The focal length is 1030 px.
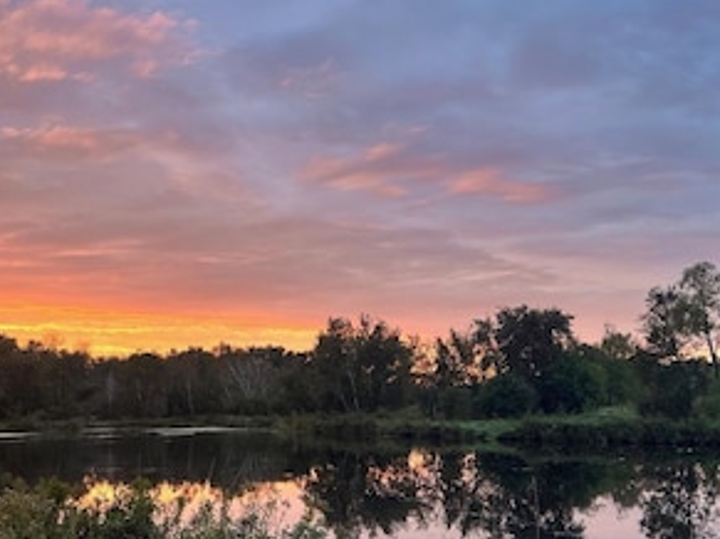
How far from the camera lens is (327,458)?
46.0 m

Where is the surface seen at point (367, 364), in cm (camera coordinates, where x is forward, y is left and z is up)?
(7580, -41, -697)

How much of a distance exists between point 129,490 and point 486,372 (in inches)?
2692

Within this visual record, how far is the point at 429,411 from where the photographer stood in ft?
236

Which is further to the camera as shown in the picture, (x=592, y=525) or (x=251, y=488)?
(x=592, y=525)

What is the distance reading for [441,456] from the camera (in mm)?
51004

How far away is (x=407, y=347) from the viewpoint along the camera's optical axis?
258 feet

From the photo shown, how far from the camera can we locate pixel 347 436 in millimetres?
66052

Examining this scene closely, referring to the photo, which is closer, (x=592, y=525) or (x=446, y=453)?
(x=592, y=525)

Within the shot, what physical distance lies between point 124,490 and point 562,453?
4235cm

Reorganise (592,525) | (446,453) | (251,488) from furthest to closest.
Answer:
(446,453)
(592,525)
(251,488)

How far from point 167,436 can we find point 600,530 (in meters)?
33.7

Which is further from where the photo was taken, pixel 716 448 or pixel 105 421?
pixel 105 421

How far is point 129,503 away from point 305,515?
2.17m

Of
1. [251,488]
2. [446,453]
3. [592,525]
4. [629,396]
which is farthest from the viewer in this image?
[629,396]

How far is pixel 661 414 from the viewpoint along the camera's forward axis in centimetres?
5885

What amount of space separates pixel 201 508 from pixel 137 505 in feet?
2.81

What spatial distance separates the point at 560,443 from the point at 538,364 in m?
14.4

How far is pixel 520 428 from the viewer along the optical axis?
61842mm

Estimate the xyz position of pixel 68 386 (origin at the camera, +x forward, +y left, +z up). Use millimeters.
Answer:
(75192, 21783, -8840)

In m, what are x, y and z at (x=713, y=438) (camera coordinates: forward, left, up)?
(55.00, -17.64, -8.60)

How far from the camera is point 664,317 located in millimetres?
66188

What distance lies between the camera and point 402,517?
22.8m
